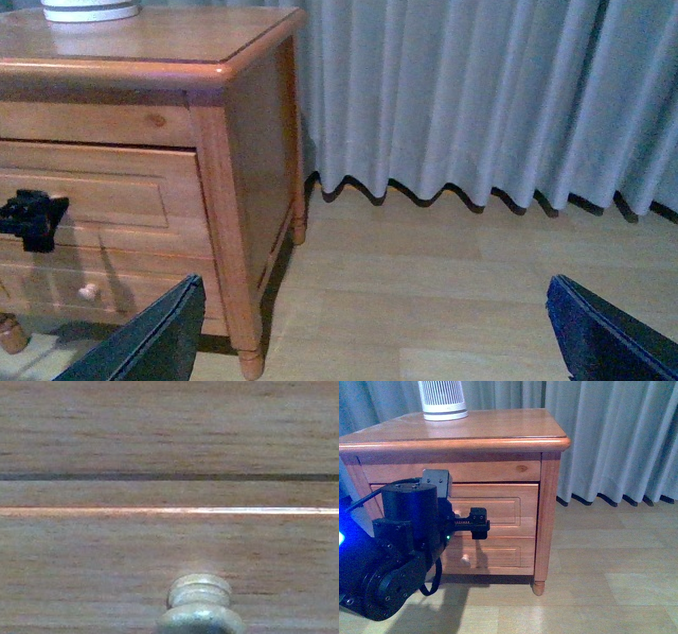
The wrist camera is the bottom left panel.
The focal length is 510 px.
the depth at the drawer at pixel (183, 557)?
Around 0.118 m.
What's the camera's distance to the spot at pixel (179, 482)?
Around 0.104 m.
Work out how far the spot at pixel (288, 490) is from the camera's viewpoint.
Around 0.105 m.
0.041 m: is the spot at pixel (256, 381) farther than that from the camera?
Yes.
